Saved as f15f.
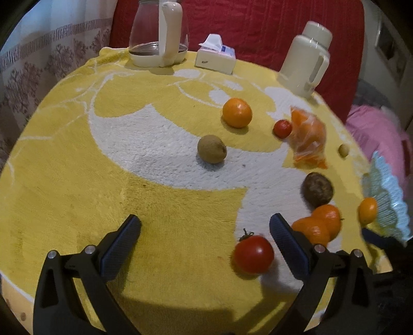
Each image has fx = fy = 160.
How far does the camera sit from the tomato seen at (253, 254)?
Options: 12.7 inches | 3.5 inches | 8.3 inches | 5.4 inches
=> 3.5 inches
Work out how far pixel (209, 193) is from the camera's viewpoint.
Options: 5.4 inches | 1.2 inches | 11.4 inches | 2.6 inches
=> 5.4 inches
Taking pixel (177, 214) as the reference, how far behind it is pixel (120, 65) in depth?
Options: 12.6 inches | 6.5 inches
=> 6.5 inches
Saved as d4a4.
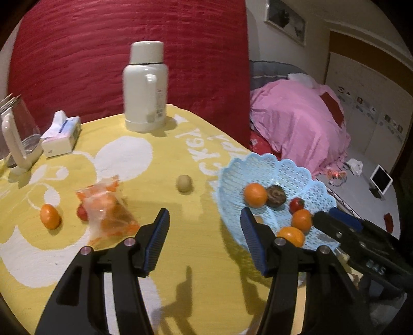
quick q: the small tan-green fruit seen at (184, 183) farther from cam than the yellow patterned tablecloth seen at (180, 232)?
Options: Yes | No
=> Yes
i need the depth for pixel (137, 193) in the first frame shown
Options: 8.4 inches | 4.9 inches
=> 4.9 inches
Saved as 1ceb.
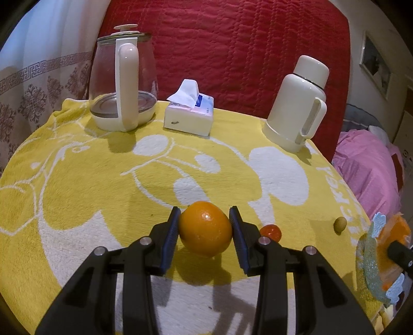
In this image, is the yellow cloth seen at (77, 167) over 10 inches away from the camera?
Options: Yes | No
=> No
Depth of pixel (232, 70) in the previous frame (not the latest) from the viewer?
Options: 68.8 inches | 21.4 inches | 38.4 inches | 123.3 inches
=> 38.4 inches
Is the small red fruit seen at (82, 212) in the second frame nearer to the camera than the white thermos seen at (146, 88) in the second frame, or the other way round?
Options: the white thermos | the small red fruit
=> the small red fruit
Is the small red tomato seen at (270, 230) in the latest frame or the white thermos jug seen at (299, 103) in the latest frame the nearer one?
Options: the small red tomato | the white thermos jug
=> the small red tomato
